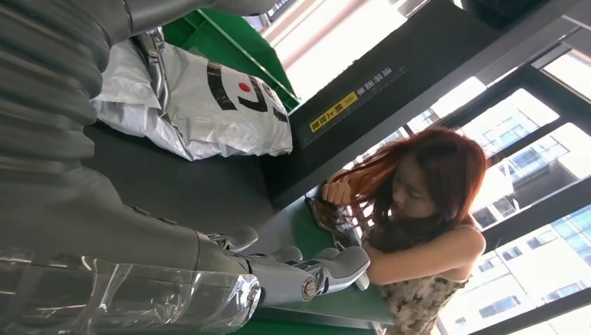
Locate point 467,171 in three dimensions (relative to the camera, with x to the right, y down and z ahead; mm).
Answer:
(387, -1, 665)

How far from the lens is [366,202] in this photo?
86.3 cm

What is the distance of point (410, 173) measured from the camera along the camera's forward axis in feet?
2.341

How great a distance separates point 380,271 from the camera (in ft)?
2.358

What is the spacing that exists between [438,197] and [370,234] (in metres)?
0.230

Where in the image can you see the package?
(210,105)

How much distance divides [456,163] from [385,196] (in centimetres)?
21.8

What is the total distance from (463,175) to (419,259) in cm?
21.7

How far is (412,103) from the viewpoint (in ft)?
1.406

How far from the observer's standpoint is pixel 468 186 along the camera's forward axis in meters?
0.664

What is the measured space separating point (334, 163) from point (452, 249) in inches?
16.44

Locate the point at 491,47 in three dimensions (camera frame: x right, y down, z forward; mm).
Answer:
(266, -167, 400)

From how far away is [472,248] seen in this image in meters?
0.678

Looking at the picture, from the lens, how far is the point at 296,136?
1.716ft

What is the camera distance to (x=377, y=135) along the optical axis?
447 mm
